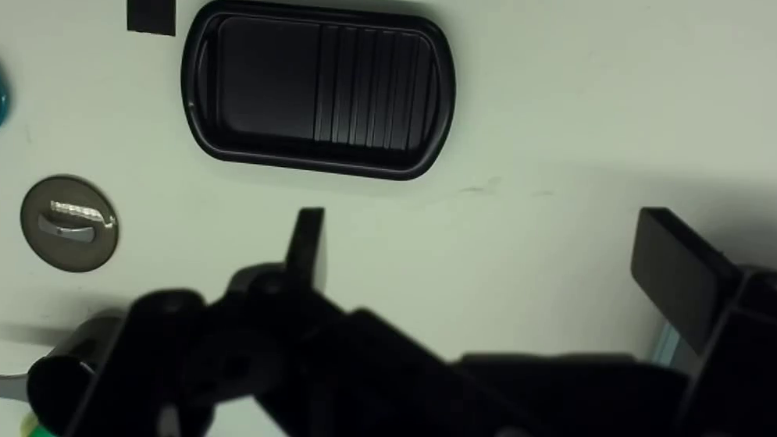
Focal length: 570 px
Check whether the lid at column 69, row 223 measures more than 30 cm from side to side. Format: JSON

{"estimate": false}

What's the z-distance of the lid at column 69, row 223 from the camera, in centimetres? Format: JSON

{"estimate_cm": 63.3}

